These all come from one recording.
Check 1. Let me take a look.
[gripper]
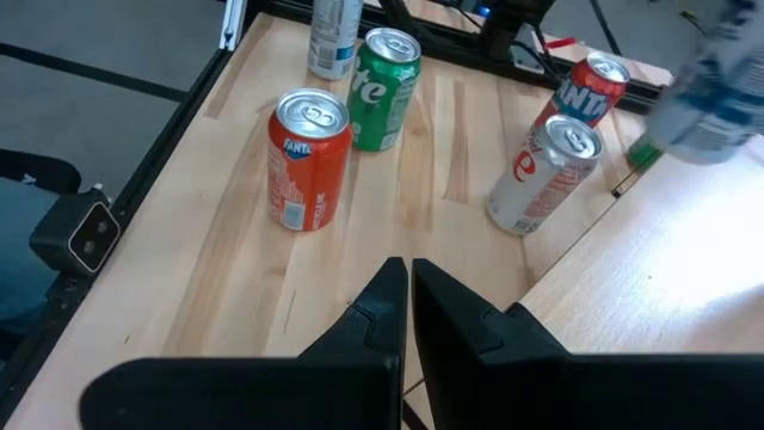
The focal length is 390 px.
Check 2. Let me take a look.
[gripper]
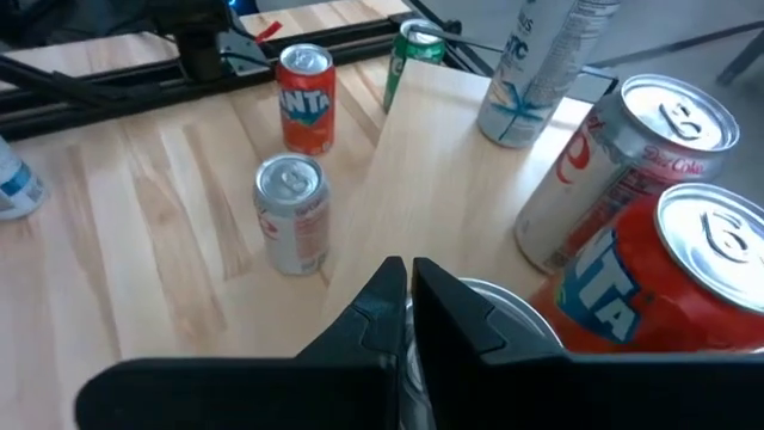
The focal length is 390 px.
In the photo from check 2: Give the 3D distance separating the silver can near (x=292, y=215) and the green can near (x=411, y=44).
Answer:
10.7 inches
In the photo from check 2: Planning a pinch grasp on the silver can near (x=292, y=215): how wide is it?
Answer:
2.3 inches
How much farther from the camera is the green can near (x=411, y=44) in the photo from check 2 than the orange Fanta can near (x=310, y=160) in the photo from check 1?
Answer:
6.8 inches
